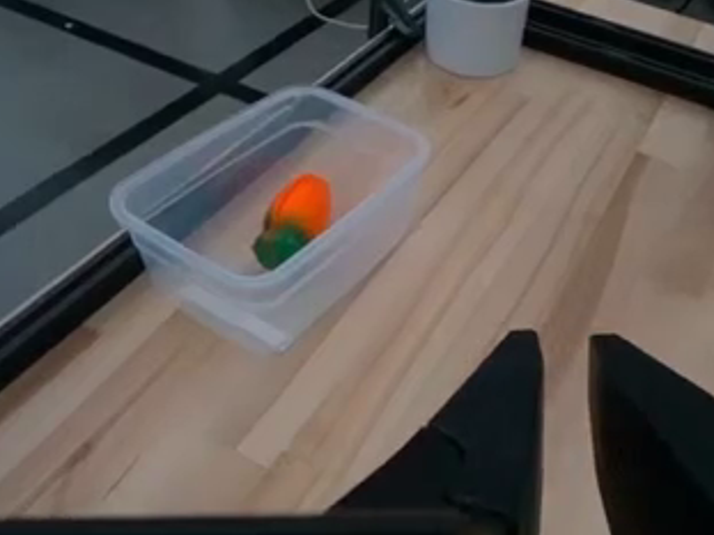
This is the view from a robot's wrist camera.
the surface at <180, 1> observed depth (feet): 9
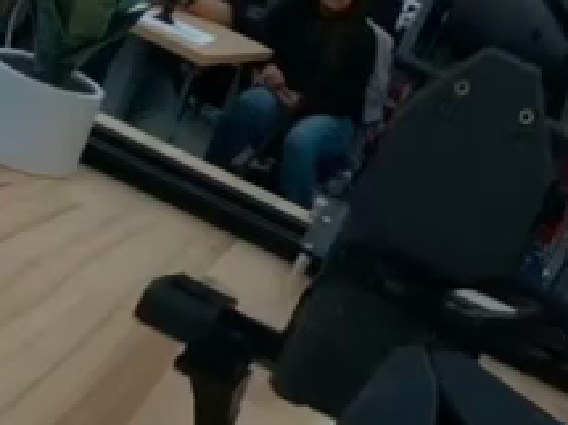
the surface at <17, 233> observed depth (feet): 2
